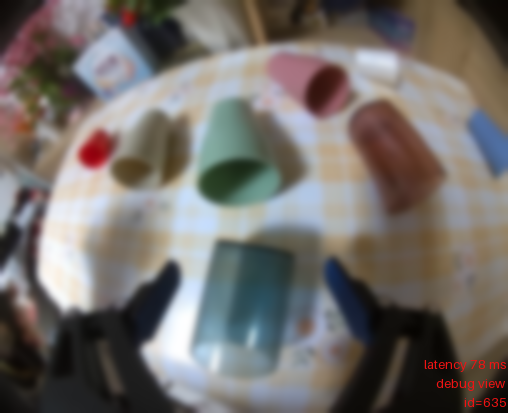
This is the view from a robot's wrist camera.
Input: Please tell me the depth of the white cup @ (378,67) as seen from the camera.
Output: 7.2 inches
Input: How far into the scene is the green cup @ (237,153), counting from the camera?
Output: 5.4 inches
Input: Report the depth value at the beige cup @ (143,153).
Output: 7.5 inches
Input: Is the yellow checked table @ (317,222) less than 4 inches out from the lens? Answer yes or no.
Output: no
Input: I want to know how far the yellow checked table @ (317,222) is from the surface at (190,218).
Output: 5.3 inches
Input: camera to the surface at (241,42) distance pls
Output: 13.0 inches
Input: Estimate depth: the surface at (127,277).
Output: 8.2 inches
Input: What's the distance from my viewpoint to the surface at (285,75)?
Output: 7.6 inches
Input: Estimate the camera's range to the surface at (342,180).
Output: 7.2 inches
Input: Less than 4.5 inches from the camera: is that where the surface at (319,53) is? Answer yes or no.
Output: no
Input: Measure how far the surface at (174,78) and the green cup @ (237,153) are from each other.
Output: 14.5 inches
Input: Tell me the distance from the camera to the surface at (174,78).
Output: 13.7 inches
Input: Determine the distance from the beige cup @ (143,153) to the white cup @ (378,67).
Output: 13.4 inches
